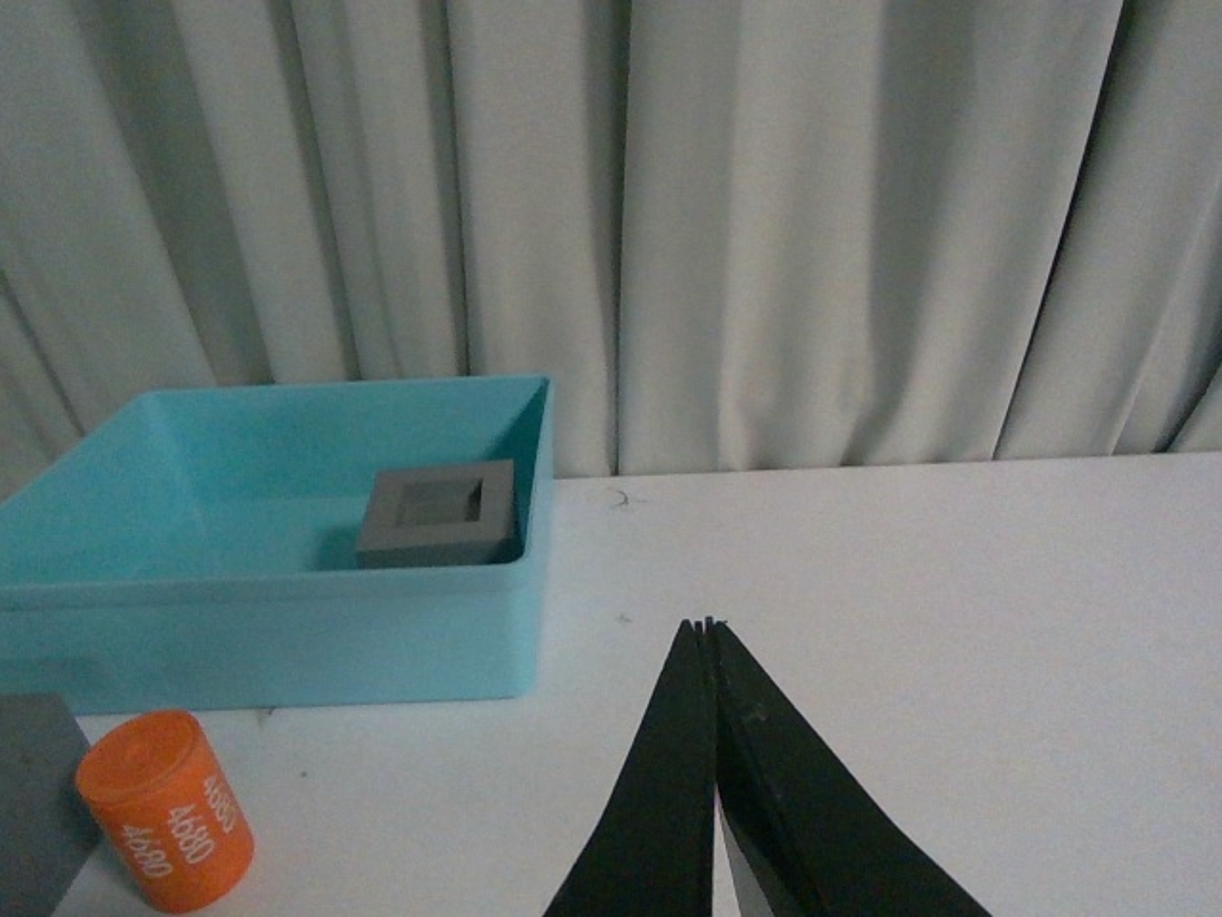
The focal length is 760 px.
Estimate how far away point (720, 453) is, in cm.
63.6
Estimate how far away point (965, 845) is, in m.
0.355
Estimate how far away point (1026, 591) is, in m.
0.507
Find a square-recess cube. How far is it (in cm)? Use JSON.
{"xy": [443, 514], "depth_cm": 46.4}
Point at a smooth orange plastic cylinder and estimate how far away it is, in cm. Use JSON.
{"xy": [155, 788], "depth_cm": 29.9}
